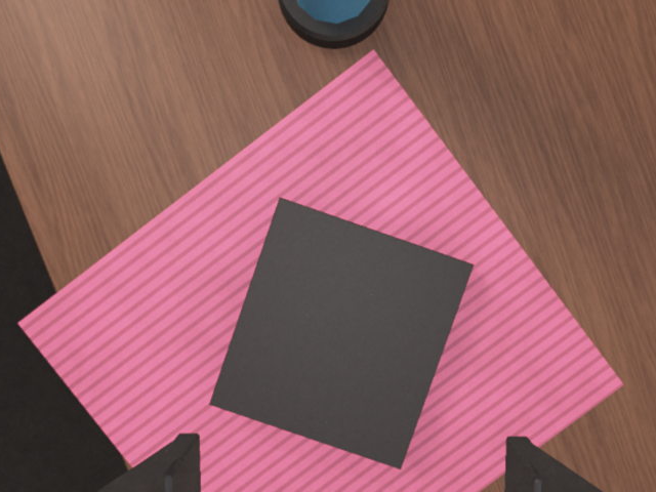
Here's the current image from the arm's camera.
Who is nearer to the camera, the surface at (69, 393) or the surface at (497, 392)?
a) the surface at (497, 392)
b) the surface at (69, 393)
a
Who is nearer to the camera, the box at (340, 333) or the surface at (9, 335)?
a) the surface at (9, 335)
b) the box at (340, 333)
b
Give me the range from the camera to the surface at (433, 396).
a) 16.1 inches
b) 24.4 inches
a
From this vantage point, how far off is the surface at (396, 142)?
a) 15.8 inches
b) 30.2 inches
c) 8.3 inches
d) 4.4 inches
a
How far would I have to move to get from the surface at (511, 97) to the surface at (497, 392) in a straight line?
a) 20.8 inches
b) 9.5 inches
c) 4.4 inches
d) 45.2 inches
b
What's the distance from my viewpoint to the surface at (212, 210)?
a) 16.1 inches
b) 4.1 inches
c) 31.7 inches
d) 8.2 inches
a
